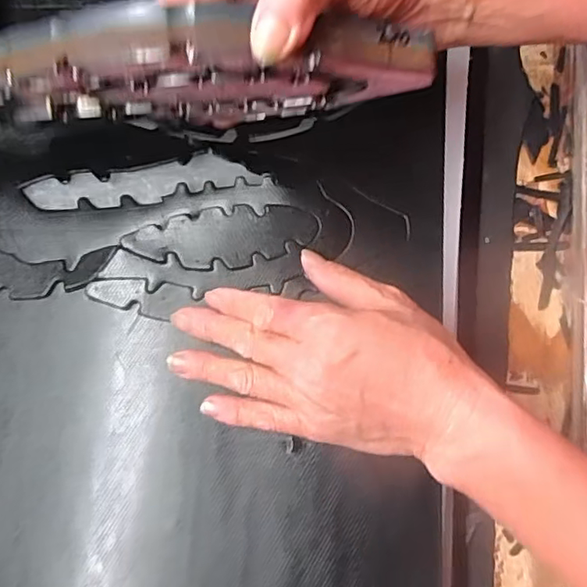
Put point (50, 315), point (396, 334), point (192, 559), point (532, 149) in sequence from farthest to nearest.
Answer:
point (532, 149)
point (50, 315)
point (192, 559)
point (396, 334)

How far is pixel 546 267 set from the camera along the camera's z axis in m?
0.385

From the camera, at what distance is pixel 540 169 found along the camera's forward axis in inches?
15.76

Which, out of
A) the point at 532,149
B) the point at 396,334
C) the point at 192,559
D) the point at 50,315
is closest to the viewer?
the point at 396,334

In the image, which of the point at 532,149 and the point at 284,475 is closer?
the point at 284,475

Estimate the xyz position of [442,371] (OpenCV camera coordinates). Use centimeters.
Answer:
(7.9, 4.1, 28.6)

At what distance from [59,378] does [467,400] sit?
0.245m

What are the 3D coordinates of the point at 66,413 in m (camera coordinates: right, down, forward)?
(-0.136, 0.073, 0.348)

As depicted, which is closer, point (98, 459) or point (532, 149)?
point (98, 459)

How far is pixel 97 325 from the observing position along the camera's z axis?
35.8 centimetres

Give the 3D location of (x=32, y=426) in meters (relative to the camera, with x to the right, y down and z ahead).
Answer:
(-0.157, 0.081, 0.349)

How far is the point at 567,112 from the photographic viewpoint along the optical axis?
1.353 ft

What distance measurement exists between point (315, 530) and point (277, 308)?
13.0cm

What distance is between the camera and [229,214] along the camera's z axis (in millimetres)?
361

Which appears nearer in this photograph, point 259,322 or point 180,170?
point 259,322

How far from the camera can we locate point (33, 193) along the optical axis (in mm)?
387

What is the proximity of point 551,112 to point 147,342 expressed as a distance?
0.339 m

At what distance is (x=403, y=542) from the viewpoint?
0.312m

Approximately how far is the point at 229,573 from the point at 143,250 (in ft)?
0.655

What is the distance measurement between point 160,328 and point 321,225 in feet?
0.392

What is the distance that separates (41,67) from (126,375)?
0.175 meters

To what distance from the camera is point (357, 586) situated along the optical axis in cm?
30.9

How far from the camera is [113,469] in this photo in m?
0.337
